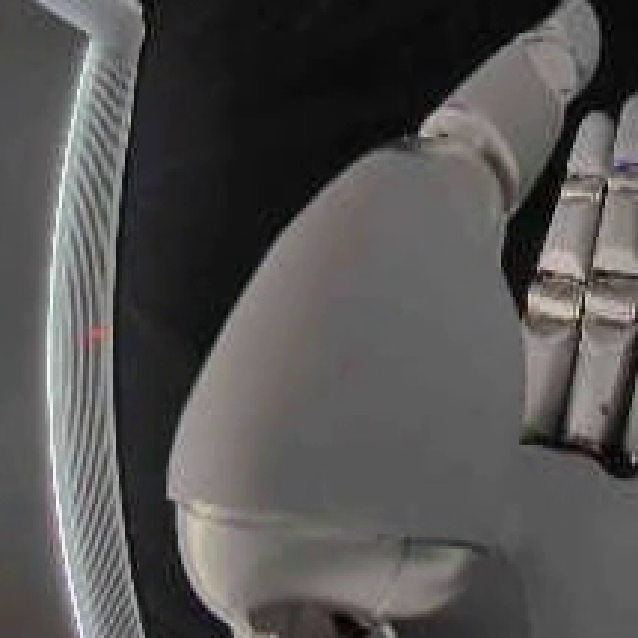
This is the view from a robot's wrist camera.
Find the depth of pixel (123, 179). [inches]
58.1
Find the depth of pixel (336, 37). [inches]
32.4
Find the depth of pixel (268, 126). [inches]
37.3
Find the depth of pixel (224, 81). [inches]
43.3
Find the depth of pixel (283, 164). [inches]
35.5
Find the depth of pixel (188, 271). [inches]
44.7
